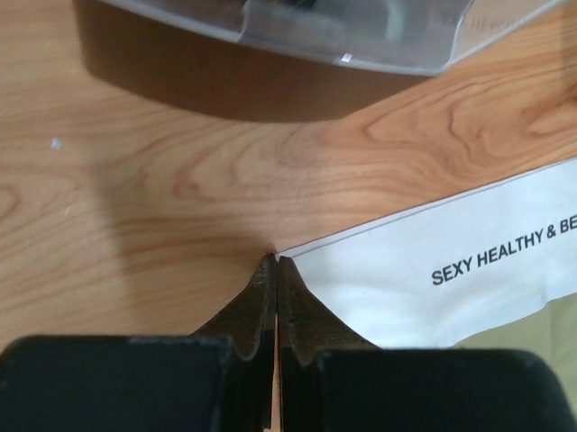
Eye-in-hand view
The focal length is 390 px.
1. What distance is point [13, 129] from the camera at in millimeters? Digits only.
118
2. Is it more than 410 mm from the camera to point [480, 254]?
No
3. Say the depth of point [246, 237]. Answer in millimeters. Digits only.
149
4. Estimate the distance from the camera to point [44, 238]. Answer in millimeters. Digits only.
126
5. Please determine whether point [382, 169] is closer to the camera than point [132, 258].
No
6. Give the 3D distance separating point [480, 254] and point [357, 102]. Answer in millimeters. Digits only.
96
7. How much distance separates the camera from point [357, 102] in millimeters? Digits only.
153
8. Give an estimate of the distance between point [44, 238] and point [13, 129]. Answer in millimeters. Digits only.
36
